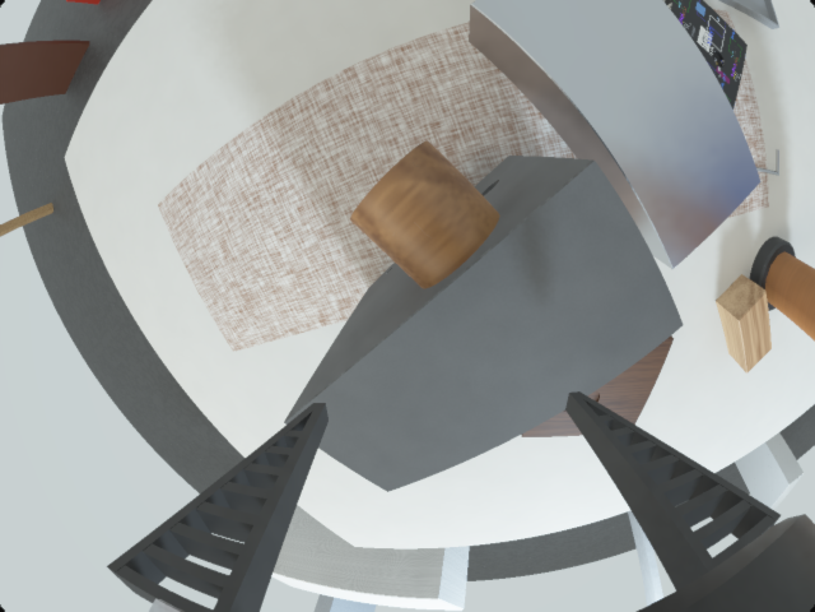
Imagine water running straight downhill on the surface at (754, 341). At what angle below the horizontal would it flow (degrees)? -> 0
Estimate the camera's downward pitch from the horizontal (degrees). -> 61
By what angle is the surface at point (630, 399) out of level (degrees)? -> 0
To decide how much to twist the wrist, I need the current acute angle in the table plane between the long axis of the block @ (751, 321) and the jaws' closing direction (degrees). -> 45
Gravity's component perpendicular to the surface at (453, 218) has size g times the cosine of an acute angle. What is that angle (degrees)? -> 28
